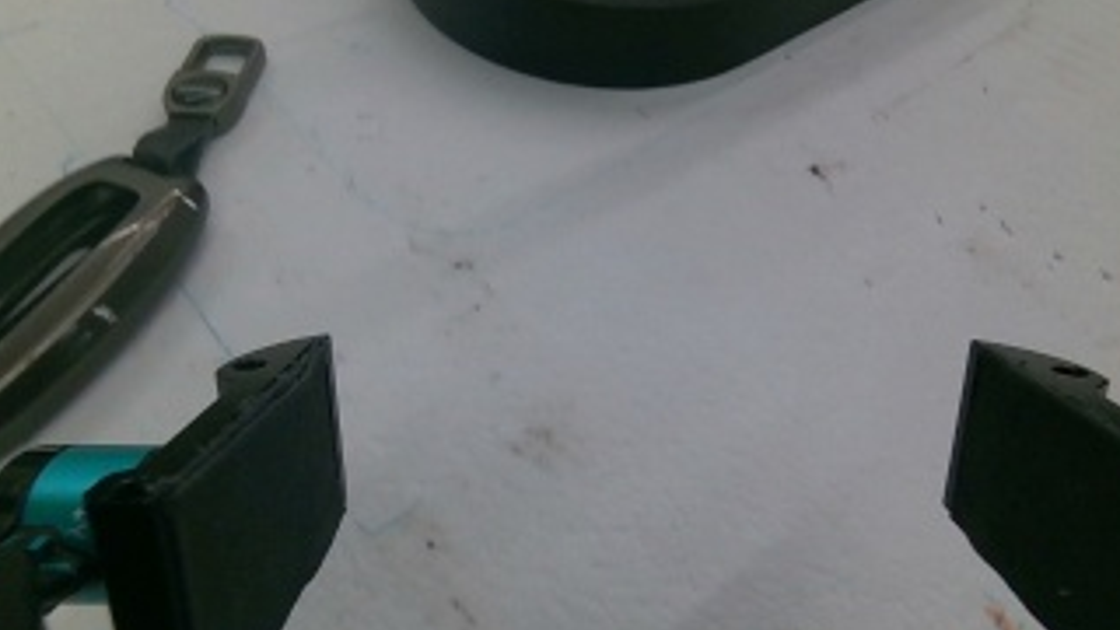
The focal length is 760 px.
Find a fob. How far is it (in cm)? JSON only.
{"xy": [29, 316], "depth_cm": 16.5}
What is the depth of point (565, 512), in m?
0.169
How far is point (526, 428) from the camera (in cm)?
17.9
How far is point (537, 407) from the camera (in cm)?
18.3
